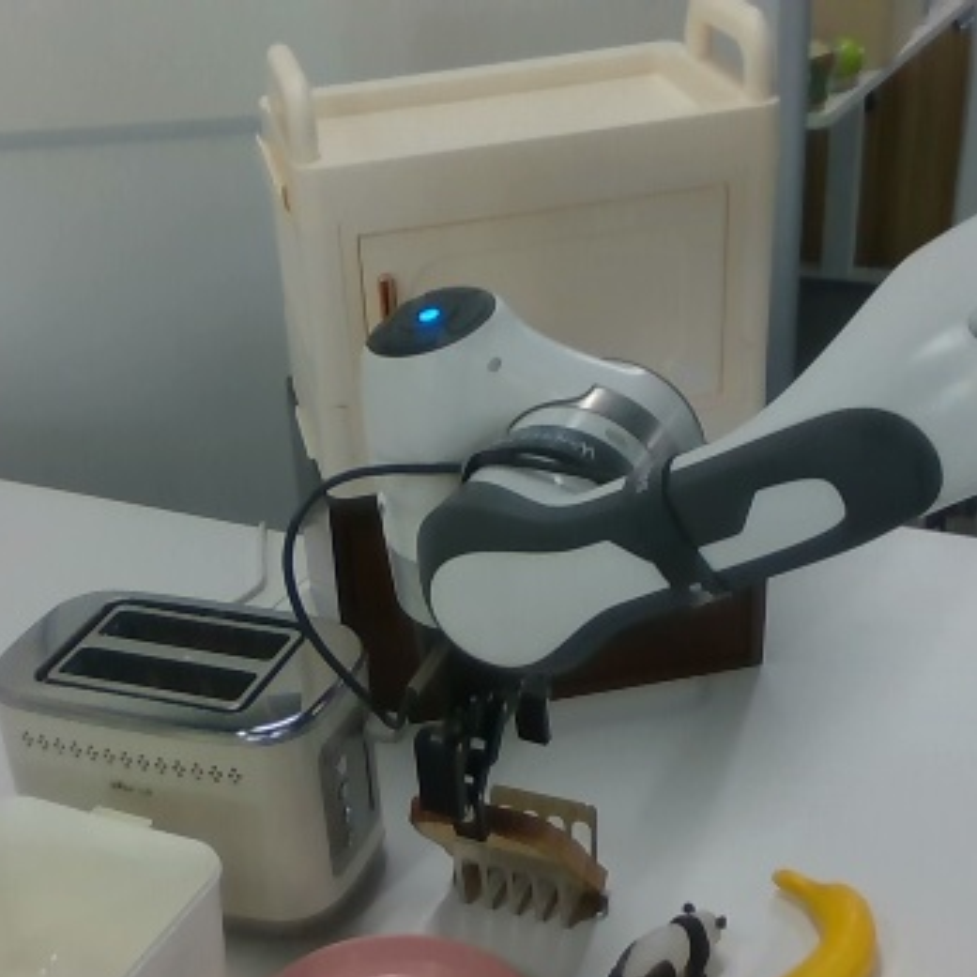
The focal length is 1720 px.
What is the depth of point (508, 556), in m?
0.78
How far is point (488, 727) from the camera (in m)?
1.02
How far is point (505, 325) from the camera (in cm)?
85.5
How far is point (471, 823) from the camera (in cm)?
104.9
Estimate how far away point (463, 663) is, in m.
0.98
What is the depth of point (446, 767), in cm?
99.7
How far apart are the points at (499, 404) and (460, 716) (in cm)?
21.9
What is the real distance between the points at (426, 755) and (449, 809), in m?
0.04
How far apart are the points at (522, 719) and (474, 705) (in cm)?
11.8
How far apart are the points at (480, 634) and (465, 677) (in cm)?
18.1
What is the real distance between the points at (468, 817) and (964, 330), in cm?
46.8
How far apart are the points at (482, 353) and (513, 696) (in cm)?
26.8
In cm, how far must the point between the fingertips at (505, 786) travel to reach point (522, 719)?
4.8
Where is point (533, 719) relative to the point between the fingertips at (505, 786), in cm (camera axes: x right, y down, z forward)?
1.9, -4.3, 1.2
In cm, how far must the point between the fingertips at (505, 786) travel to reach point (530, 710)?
5.2
